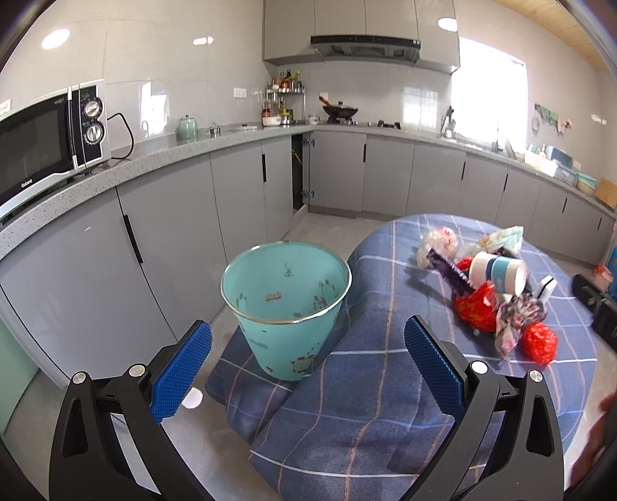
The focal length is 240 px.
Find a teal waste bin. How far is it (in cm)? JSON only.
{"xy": [286, 304], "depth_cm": 55.2}
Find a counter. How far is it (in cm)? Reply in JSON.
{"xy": [192, 153], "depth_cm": 64.5}
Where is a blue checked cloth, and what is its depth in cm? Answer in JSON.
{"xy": [385, 370], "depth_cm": 25.0}
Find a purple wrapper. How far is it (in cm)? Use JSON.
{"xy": [449, 271], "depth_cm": 30.9}
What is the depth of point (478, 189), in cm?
150.9
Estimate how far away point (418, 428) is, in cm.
17.6
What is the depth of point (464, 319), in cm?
26.7
